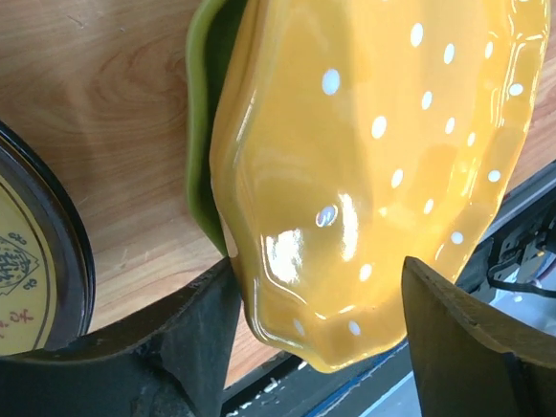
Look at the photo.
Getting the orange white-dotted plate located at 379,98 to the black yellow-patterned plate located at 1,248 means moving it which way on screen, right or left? left
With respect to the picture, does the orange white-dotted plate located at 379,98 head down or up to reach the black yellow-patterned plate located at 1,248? down
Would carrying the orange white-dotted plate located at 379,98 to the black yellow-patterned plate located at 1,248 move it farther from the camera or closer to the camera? closer
